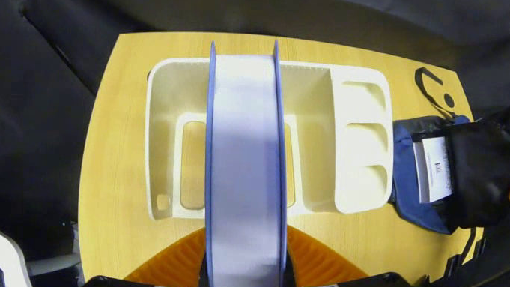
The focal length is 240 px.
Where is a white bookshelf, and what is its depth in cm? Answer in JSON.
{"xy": [355, 147], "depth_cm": 30.3}
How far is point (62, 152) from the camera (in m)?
0.642
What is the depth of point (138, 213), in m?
0.365
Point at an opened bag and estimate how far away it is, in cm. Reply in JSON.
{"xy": [407, 185], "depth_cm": 43.4}
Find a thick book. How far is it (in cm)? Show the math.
Position in the image: (245, 185)
Edge pixels: (205, 188), (285, 188)
Size in pixels = 285 - 205 = 80 px
Real size ≈ 4.0 cm
Depth = focal length · real size / size in pixels = 240 · 4.0 / 80 = 12.0 cm
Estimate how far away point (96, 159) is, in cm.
38.8
